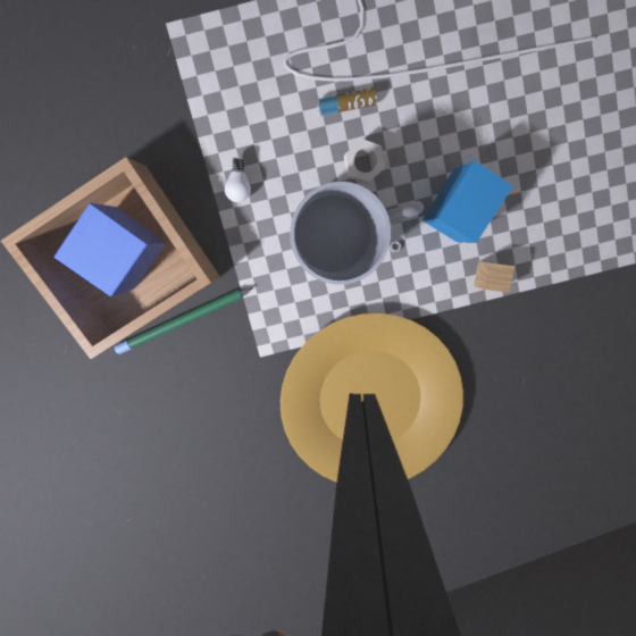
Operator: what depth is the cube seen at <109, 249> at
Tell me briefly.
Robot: Approximately 36.0 centimeters.
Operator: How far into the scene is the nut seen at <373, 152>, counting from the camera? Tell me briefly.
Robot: About 39.5 centimeters from the camera.
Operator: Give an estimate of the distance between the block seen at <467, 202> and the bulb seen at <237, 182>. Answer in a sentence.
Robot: They're about 19.5 centimeters apart.
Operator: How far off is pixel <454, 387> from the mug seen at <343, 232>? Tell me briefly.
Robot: Approximately 18.6 centimeters.
